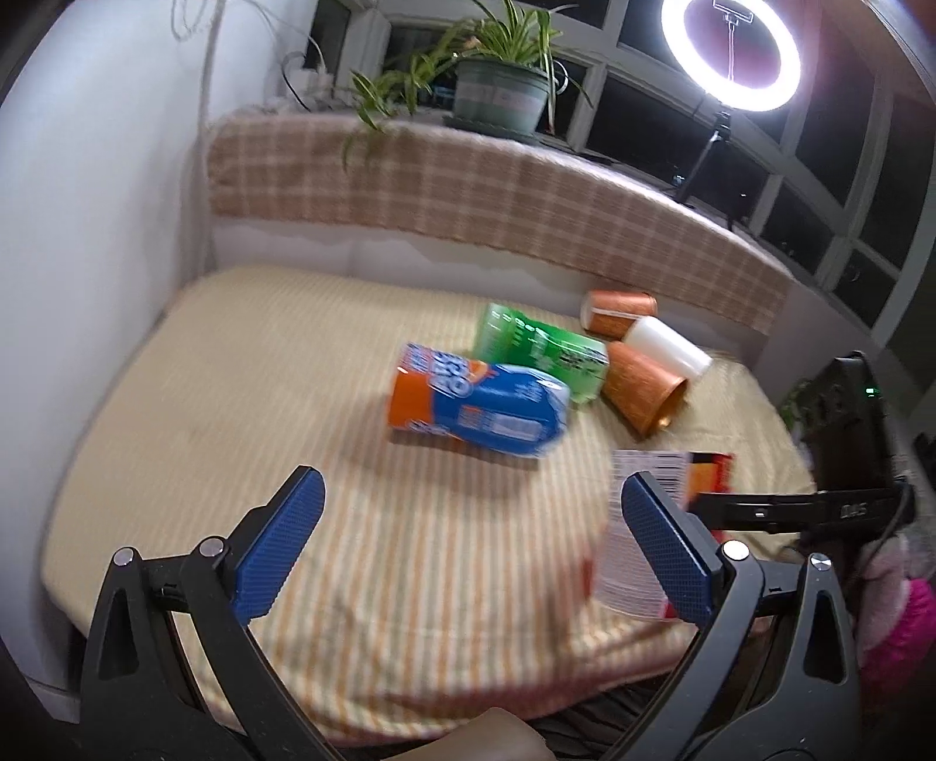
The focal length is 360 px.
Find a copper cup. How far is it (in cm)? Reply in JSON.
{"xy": [644, 387], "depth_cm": 30.0}
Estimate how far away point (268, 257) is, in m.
0.424
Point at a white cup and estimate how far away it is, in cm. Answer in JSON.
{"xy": [667, 346], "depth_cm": 35.0}
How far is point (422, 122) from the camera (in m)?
0.367
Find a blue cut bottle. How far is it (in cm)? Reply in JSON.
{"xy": [474, 404], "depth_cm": 24.0}
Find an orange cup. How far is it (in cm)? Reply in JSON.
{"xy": [620, 305], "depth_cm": 41.6}
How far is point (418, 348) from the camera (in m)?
0.254
